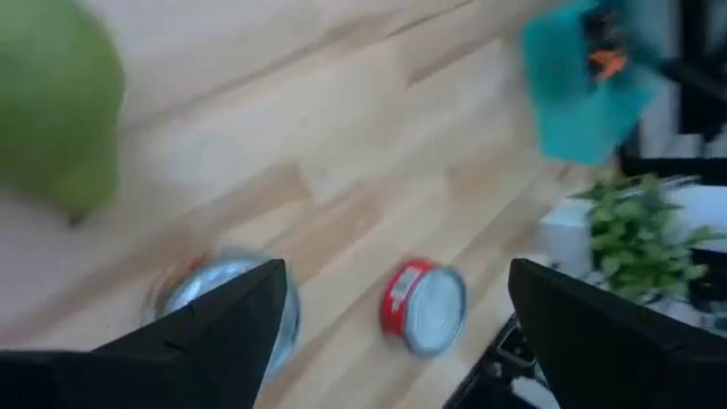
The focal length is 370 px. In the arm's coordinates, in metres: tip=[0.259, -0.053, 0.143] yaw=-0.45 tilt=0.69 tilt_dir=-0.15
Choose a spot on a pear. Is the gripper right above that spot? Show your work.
Pear: pixel (51, 108)
Going straight down, the gripper lands at: (228, 207)
Gap right in the picture ≈ -0.079 m
Gap up in the picture ≈ 0.051 m
Picture right, in the arm's axes = (cos(yaw), sin(yaw)) = (cos(-0.45), sin(-0.45)) = (0.900, -0.435)
Picture up, in the arm's axes = (-sin(yaw), cos(yaw)) = (0.435, 0.900)
Move = gap right × picture right + gap up × picture up = -0.079 × (0.900, -0.435) + 0.051 × (0.435, 0.900) = (-0.049, 0.080) m
Goal = tip + move = (0.259, -0.053) + (-0.049, 0.080) = (0.210, 0.027) m
Distance to move = √((-0.049)² + 0.080²) = 0.094 m
Lined up (within 0.02 m)? 0.094 ≥ 0.02, so no
